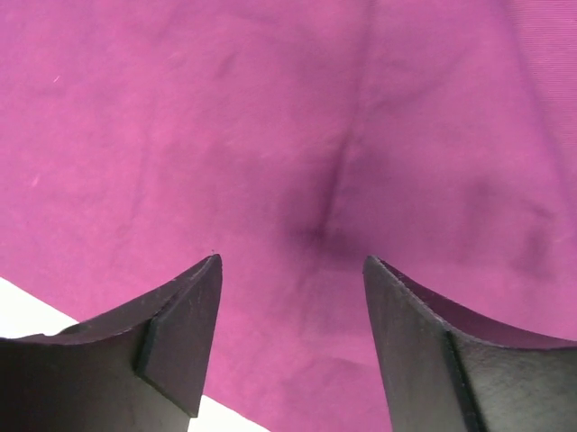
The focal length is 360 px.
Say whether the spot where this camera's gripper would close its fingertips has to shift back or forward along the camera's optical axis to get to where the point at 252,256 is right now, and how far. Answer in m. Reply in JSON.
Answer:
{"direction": "forward", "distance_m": 0.060}

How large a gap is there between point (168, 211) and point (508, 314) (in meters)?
0.200

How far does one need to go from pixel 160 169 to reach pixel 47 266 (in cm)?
12.5

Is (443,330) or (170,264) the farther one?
(170,264)

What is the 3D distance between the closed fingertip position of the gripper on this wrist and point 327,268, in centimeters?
5.6

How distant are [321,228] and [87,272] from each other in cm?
16.8

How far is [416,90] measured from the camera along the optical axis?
0.530 feet

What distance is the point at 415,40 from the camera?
0.155m

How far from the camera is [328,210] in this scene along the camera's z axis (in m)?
0.189

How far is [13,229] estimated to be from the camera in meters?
0.244

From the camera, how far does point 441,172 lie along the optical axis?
17.2 centimetres

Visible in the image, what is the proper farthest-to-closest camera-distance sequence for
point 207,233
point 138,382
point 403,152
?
point 207,233, point 403,152, point 138,382

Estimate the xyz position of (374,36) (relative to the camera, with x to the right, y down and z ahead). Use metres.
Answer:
(0.035, -0.083, 0.158)

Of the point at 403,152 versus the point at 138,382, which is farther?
the point at 403,152

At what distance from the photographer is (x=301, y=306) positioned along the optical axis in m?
0.214

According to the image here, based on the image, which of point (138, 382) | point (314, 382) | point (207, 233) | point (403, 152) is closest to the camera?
point (138, 382)

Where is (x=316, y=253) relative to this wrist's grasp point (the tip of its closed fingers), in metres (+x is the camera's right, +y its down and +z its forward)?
(0.013, 0.000, 0.050)

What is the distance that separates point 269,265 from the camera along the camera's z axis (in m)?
0.209

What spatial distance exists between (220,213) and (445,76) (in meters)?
0.135

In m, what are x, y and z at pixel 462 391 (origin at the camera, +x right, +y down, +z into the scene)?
(0.030, 0.031, 0.063)

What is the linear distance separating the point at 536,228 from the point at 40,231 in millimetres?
300

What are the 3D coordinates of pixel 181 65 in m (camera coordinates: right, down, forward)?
(-0.059, -0.081, 0.181)

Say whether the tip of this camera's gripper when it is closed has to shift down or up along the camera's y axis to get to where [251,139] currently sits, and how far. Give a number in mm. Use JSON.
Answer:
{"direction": "up", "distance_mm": 61}

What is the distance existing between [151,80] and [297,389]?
21.0 centimetres

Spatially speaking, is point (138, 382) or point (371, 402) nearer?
point (138, 382)

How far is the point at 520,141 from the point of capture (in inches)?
6.32

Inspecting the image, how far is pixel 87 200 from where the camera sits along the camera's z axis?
22.1cm
